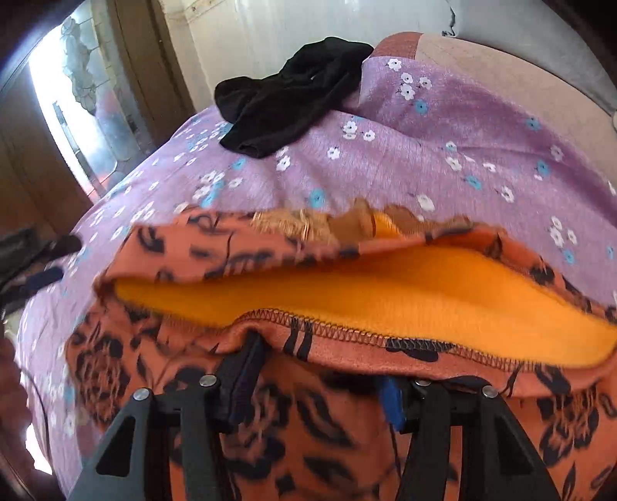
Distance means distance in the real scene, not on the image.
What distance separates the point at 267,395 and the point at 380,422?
55mm

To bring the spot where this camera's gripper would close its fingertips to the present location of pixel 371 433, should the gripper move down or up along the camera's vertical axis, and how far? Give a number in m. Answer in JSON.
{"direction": "down", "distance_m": 0.038}

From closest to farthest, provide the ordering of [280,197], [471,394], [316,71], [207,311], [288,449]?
[471,394], [288,449], [207,311], [280,197], [316,71]

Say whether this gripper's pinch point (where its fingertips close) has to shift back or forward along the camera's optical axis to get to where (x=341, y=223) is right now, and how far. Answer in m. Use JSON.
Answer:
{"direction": "forward", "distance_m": 0.038}

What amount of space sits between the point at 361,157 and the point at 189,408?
0.279 meters

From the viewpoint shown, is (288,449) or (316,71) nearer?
(288,449)

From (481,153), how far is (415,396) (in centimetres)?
33.4

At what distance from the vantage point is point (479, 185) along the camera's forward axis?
0.659ft

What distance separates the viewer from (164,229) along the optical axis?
0.479 feet

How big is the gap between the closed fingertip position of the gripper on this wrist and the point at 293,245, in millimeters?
53

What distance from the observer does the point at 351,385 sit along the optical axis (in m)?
0.102

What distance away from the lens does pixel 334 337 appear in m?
0.096

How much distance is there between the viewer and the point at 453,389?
0.069m

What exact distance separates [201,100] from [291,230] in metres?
1.093

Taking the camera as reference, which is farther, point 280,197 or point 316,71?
point 316,71

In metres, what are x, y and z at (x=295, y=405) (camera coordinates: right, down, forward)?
(-0.008, 0.063, 0.100)

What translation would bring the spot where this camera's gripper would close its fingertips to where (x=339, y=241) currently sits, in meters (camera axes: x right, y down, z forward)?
(0.017, -0.057, 0.026)

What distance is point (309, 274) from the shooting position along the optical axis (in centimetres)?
12.4

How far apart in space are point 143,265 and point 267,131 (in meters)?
0.284

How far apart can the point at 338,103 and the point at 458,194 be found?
0.258 meters

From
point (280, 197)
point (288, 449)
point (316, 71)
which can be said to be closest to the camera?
point (288, 449)

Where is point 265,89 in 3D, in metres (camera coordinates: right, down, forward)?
(-0.079, -0.306, 0.303)

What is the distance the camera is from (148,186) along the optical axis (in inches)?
12.90

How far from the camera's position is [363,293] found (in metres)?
0.115

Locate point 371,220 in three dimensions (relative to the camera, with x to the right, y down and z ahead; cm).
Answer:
(4.3, -3.8, 16.7)

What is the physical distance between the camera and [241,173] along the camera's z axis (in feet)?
0.901

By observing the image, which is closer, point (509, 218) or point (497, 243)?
point (497, 243)
